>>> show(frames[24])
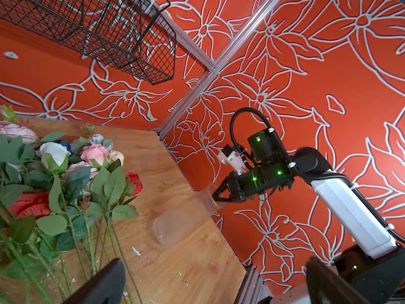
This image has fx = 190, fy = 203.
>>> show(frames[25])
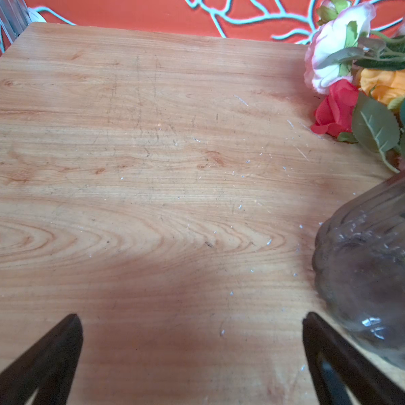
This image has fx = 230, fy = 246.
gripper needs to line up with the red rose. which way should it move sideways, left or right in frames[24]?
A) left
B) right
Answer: A)
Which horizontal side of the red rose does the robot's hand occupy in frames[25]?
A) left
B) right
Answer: A)
